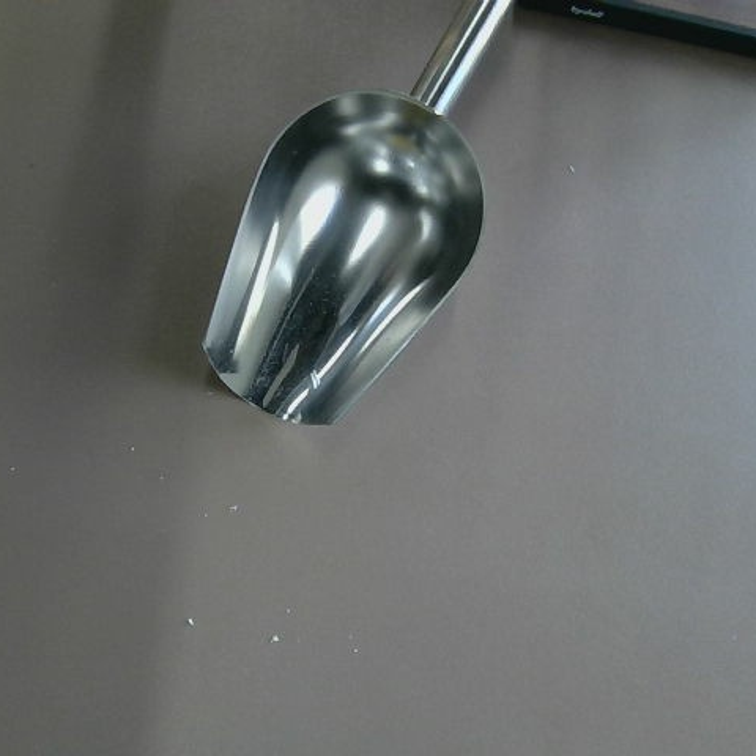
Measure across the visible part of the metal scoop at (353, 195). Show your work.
Actual size ≈ 9.6 cm
Edge pixels: (260, 164), (478, 237)
Size in pixels = √((478 − 260)² + (237 − 164)²) = 230 px
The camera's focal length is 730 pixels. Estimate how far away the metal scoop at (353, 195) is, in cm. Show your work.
Distance from the camera = focal length × actual size / size in pixels = 730 × 9.6 / 230 = 30.5 cm
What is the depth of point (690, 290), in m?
0.354
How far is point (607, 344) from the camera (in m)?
0.351
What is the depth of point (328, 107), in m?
0.300
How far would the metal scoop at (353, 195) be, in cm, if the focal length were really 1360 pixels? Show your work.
Distance from the camera = focal length × actual size / size in pixels = 1360 × 9.6 / 230 = 56.8 cm
